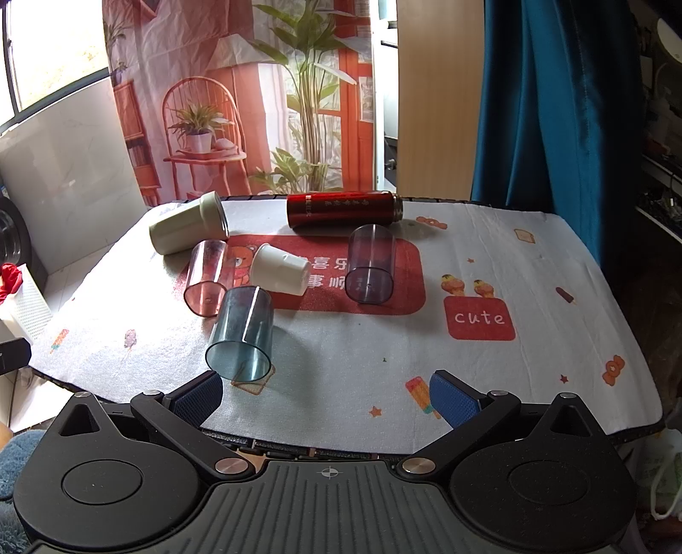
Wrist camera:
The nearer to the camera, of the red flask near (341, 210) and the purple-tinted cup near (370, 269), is the purple-tinted cup.
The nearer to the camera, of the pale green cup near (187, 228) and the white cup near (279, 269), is the white cup.
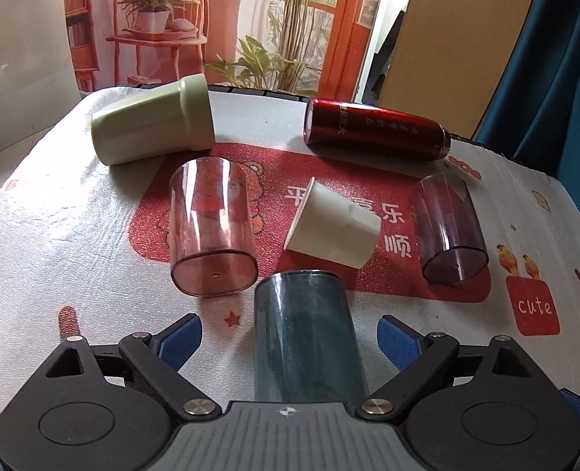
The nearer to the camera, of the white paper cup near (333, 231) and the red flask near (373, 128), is the white paper cup.
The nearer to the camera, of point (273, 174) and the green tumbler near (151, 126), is the green tumbler near (151, 126).
